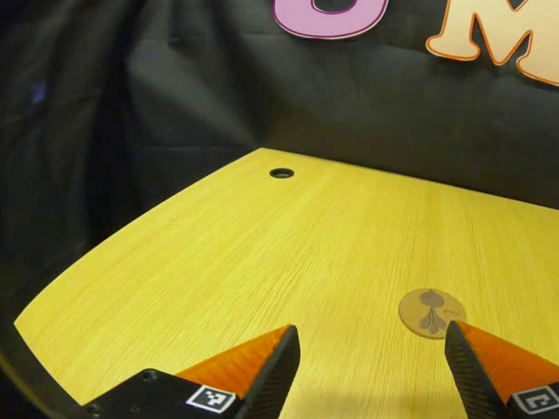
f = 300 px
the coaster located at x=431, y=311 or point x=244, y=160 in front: the coaster located at x=431, y=311
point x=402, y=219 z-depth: 480 millimeters
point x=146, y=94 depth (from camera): 775 millimeters
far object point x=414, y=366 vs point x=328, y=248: point x=328, y=248
